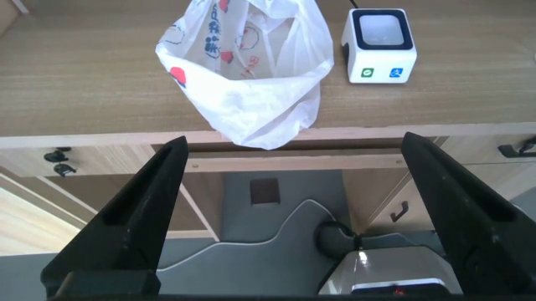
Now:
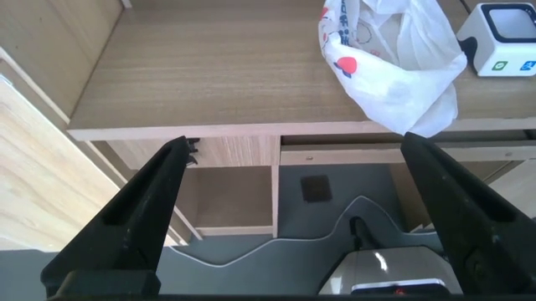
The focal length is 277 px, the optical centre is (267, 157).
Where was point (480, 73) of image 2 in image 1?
[351, 80]
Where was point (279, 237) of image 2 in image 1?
[221, 240]
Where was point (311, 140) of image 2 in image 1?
[195, 148]
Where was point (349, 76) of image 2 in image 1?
[184, 86]
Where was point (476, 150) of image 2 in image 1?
[365, 158]
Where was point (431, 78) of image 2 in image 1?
[265, 87]
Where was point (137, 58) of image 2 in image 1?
[16, 65]
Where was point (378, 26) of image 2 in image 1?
[268, 31]
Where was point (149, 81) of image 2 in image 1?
[19, 90]
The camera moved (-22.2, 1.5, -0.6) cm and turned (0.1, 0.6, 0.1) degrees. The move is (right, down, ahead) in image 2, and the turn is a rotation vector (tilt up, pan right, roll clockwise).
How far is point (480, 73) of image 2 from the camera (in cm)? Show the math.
Match in image 1: (351, 80)
Lens distortion: small
Corrected for the turn = (351, 80) rotated by (-0.1, -0.6, -0.1) degrees = (348, 81)
Disparity in x = 348 − 480 = -132 px
Pixels from centre = 348 − 267 = 81 px
Depth = (focal length × move right − pixels from centre × move ahead) / disparity = (277 × (-22.2) − 81 × (-0.6)) / (-132) = (-6149.4 − (-48.6)) / (-132) = -6100.8 / (-132) = 46.2 cm
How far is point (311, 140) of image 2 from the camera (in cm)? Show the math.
Match in image 1: (195, 148)
Lens distortion: small
Corrected for the turn = (195, 148) rotated by (-0.1, -0.6, -0.1) degrees = (192, 149)
Disparity in x = 192 − 311 = -119 px
Pixels from centre = 192 − 267 = -75 px
Depth = (focal length × move right − pixels from centre × move ahead) / disparity = (277 × (-22.2) − (-75) × (-0.6)) / (-119) = (-6149.4 − 45) / (-119) = -6194.4 / (-119) = 52.1 cm
